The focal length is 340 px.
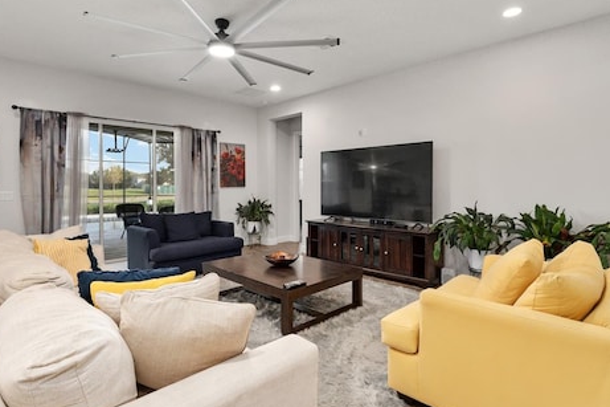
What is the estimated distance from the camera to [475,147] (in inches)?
164

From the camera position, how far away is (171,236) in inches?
178

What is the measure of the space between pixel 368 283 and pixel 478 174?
1855 millimetres

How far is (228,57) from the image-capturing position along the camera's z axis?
3075 mm

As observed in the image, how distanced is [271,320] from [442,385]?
161 cm

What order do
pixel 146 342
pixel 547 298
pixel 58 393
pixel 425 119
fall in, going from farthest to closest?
pixel 425 119 > pixel 547 298 > pixel 146 342 > pixel 58 393

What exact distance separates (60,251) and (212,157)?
3519 mm

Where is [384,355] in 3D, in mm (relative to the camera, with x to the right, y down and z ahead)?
(559, 1071, 2503)

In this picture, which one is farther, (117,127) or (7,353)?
(117,127)

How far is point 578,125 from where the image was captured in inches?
136

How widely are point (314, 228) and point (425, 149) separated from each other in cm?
203

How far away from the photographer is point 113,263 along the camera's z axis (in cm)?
506

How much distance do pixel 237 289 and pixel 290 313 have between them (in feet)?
4.40

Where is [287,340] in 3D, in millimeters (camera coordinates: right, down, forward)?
(-70, 536, 1391)

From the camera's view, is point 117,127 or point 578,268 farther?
point 117,127

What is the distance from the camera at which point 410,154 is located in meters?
4.48

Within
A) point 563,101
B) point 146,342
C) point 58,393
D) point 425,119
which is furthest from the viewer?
point 425,119

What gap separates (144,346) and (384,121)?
4564mm

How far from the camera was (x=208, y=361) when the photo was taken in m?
1.19

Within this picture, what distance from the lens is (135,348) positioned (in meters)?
1.13

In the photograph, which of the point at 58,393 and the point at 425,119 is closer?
the point at 58,393

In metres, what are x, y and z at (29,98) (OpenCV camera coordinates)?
(-3.54, -1.35, 4.31)

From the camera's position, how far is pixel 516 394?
1597 mm
